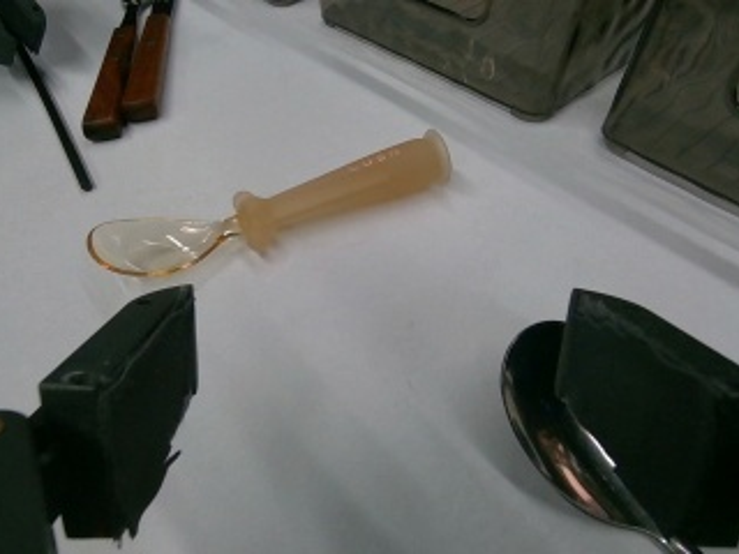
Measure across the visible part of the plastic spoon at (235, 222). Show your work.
Actual size ≈ 13.4 cm
Edge pixels: (97, 262), (450, 161)
Size in pixels = √((450 − 97)² + (262 − 161)²) = 367 px
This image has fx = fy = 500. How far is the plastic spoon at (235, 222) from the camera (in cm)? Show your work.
Depth = focal length × actual size ÷ size in pixels = 500 × 13.4 ÷ 367 = 18.3 cm
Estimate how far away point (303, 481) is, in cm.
12.8
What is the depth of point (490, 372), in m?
0.14
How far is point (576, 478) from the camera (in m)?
0.11
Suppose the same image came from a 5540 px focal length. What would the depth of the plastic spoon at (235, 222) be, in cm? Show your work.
Depth = focal length × actual size ÷ size in pixels = 5540 × 13.4 ÷ 367 = 202.3 cm
